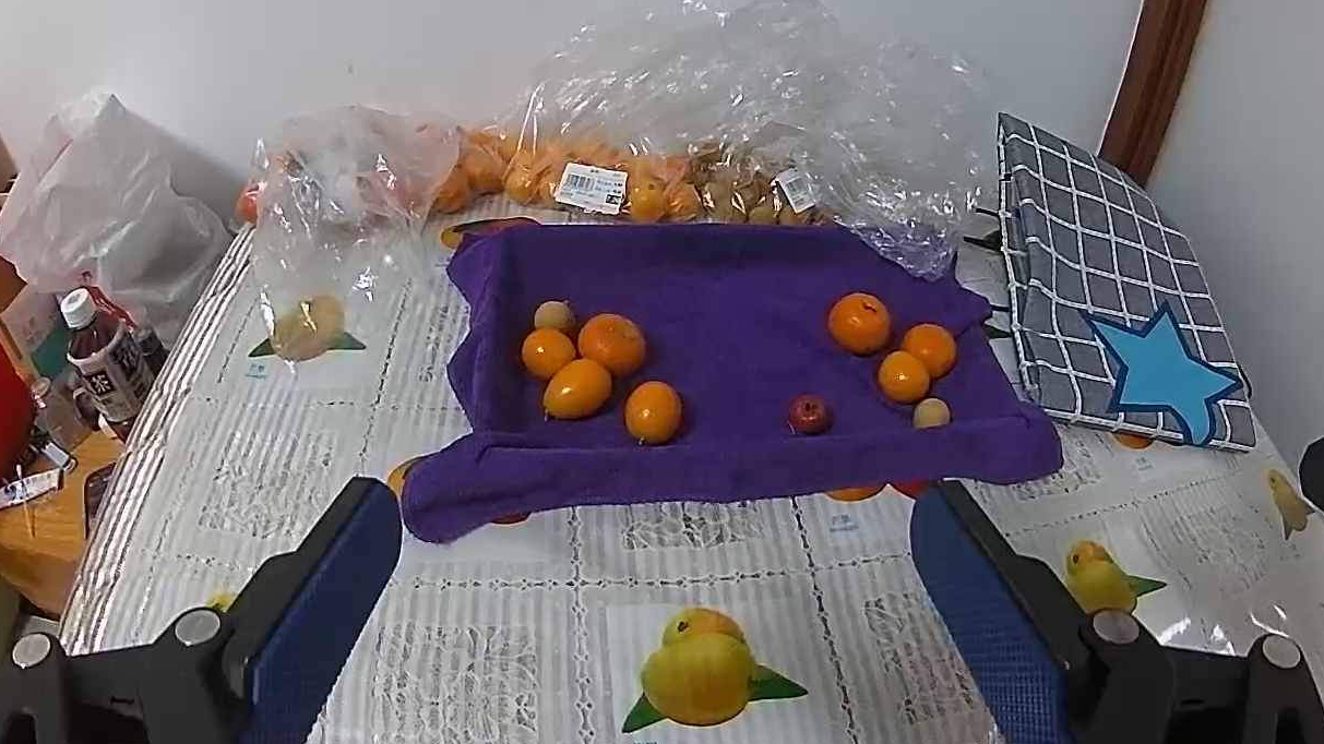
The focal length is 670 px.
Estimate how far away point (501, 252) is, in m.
0.461
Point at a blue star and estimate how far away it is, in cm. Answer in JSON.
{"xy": [1160, 373], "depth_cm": 42.6}
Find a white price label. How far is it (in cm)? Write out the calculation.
Position in the image: (585, 187)
Edge pixels: (559, 183), (624, 194)
Size in pixels = √((624 - 559)² + (194 - 183)²) = 66 px
True size ≈ 5.7 cm
Depth = focal length · true size / size in pixels = 670 · 5.7 / 66 = 57.9 cm
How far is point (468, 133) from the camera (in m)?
0.607
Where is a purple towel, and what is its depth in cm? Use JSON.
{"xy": [730, 304], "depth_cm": 48.6}
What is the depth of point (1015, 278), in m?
0.501
